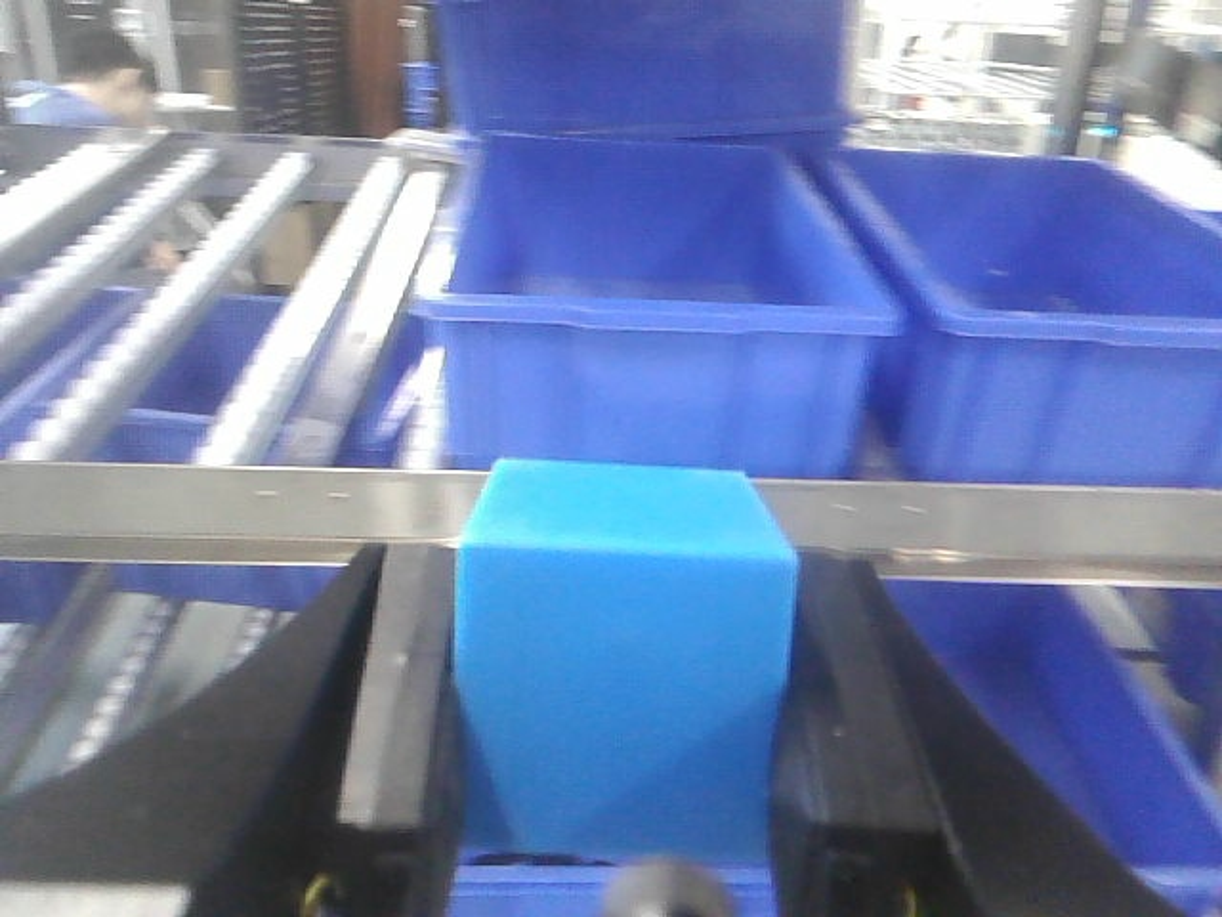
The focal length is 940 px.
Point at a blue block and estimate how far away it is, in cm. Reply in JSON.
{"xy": [629, 652], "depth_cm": 10.1}
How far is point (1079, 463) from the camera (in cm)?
75.1
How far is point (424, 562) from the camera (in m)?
0.111
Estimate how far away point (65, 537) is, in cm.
73.7
